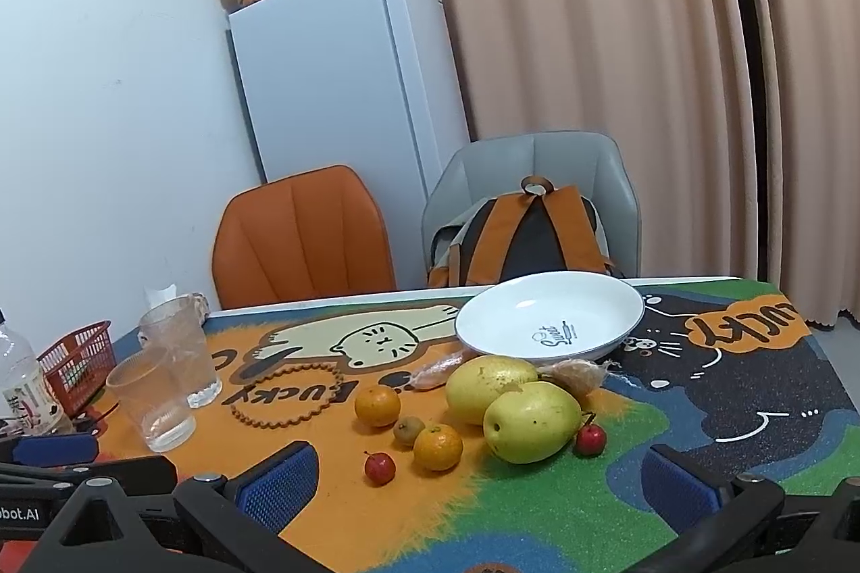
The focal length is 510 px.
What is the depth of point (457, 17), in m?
1.459
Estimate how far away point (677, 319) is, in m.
0.551
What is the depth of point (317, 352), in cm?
64.2
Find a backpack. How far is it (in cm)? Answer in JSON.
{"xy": [506, 237], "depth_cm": 95.4}
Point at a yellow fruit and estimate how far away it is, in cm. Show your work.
Position in the image: (438, 447)
Edge pixels: (413, 448), (463, 448)
Apparent span = 463 - 413 = 50 px
Physical span ≈ 4.0 cm
Distance = focal length × physical span / apparent span = 510 × 4.0 / 50 = 40.8 cm
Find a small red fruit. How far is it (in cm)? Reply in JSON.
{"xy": [379, 465], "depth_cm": 39.7}
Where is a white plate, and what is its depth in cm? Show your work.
Position in the image: (540, 319)
Edge pixels: (455, 330), (643, 306)
Apparent span = √((643 - 455)² + (330 - 306)²) = 190 px
Physical span ≈ 20.4 cm
Distance = focal length × physical span / apparent span = 510 × 20.4 / 190 = 54.8 cm
